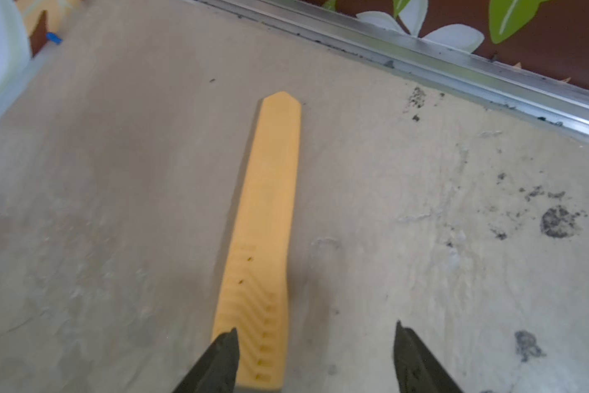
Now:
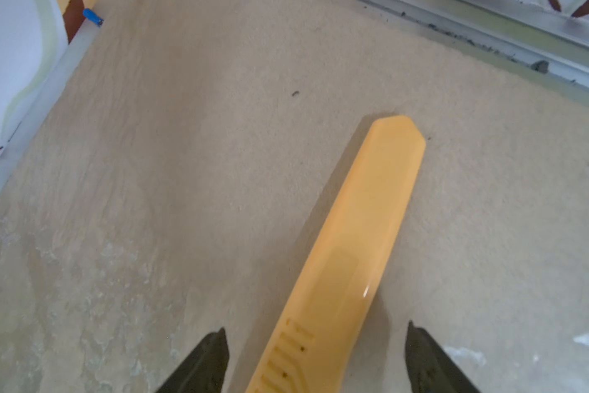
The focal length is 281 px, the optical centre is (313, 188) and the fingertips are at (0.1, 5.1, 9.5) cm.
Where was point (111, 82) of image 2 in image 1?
[67, 81]
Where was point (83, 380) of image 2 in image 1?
[25, 310]
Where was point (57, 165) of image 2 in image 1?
[15, 143]
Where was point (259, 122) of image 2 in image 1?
[185, 100]
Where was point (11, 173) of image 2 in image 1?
out of view
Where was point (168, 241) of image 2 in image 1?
[109, 191]
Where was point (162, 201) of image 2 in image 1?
[105, 162]
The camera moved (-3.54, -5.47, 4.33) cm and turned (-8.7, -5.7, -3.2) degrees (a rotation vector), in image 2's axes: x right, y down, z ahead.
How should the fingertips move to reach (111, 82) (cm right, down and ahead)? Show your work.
Match in image 1: (67, 81)
Lens distortion: small
Corrected for the turn = (67, 81) rotated by (8.7, 5.7, 3.2) degrees = (104, 27)
Disparity in y = 27 - 82 = -55 px
Pixels from centre = 27 - 188 = -161 px
Depth = (focal length * move down - pixels from centre * move ahead) / disparity = (281 * (-5.47) - (-161) * 4.33) / (-55) = (-1537.07 - (-697.13)) / (-55) = -839.94 / (-55) = 15.3 cm
Right of the camera: about -11.1 cm
Down from the camera: about -5.4 cm
From the fingertips = (right, down, depth) - fingertips = (-11.1, -5.4, 15.3) - (0.1, 5.1, 9.5) = (-11.2, -10.5, 5.8) cm
If I closed now, would that point be between the fingertips? no
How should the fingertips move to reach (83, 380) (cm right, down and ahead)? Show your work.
Match in image 1: (25, 310)
Lens distortion: small
Corrected for the turn = (25, 310) rotated by (8.7, 5.7, 3.2) degrees = (84, 241)
Disparity in y = 241 - 380 = -139 px
Pixels from centre = 241 - 188 = 53 px
Depth = (focal length * move down - pixels from centre * move ahead) / disparity = (281 * (-5.47) - 53 * 4.33) / (-139) = (-1537.07 - 229.49) / (-139) = -1766.56 / (-139) = 12.7 cm
Right of the camera: about -10.5 cm
Down from the camera: about 8.1 cm
From the fingertips = (right, down, depth) - fingertips = (-10.5, 8.1, 12.7) - (0.1, 5.1, 9.5) = (-10.6, 3.0, 3.2) cm
If I closed now, would that point be between the fingertips? no
